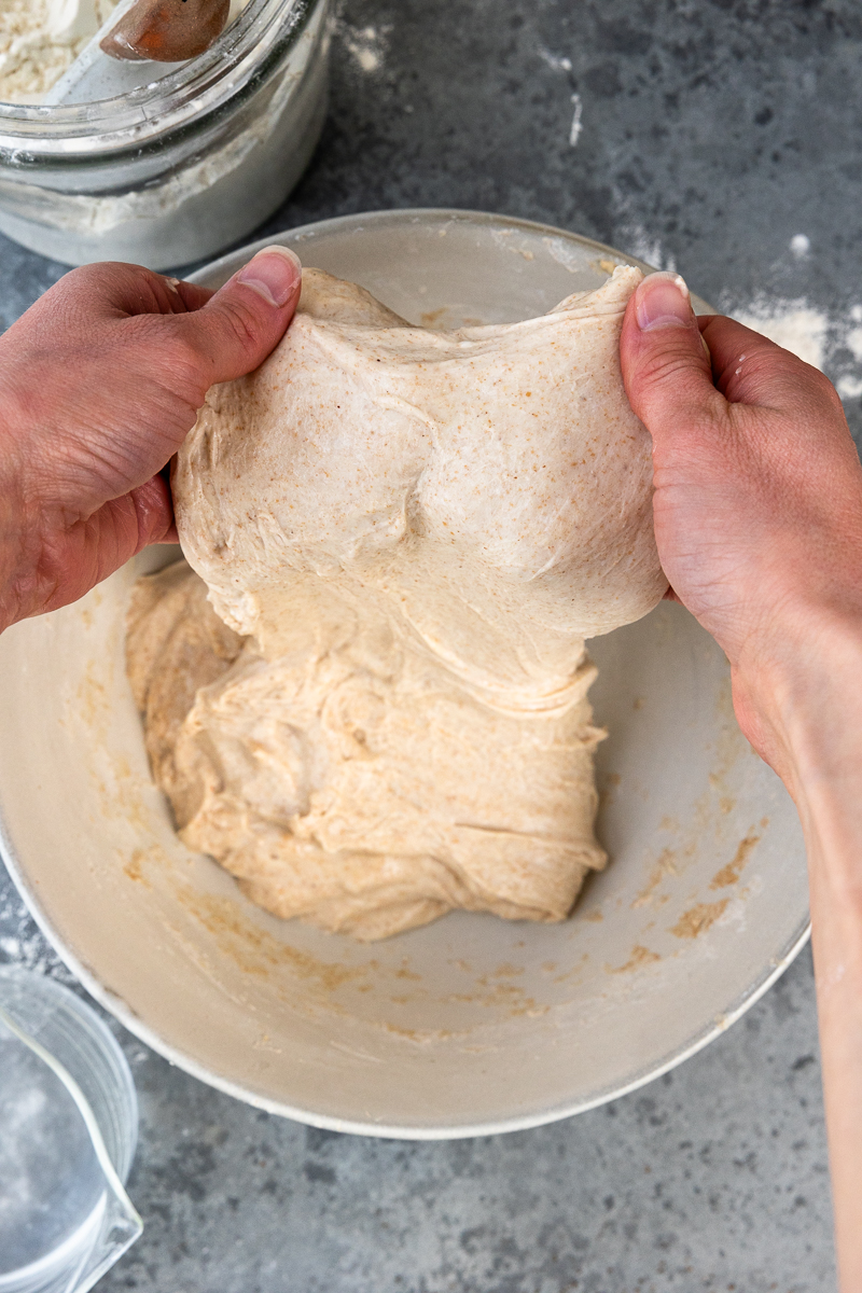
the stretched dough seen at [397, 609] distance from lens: 48 cm
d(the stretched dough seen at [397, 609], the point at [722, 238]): 24 cm
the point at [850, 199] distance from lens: 58 cm
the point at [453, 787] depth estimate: 52 cm
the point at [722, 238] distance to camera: 58 cm
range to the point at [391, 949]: 54 cm
